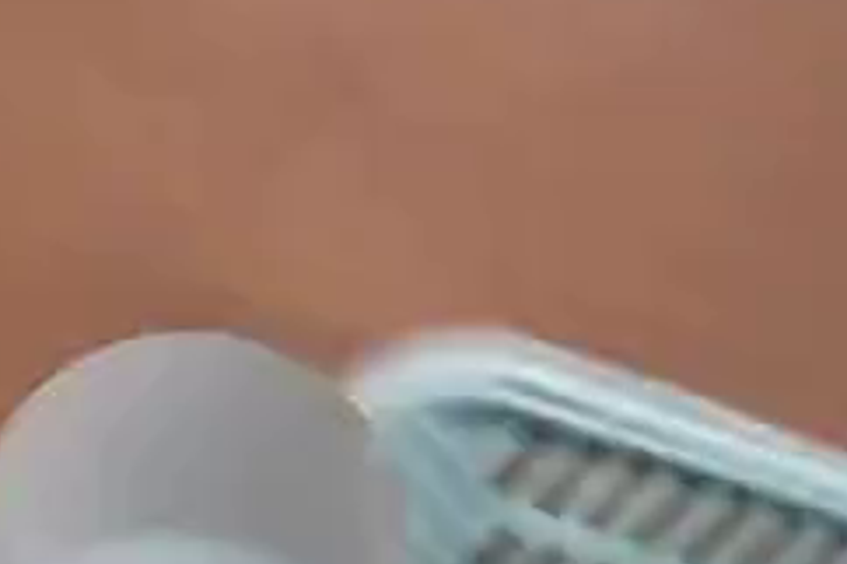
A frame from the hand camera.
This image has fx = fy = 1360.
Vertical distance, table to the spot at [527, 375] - 15 centimetres.
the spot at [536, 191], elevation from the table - 0 centimetres.
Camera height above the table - 49 centimetres.
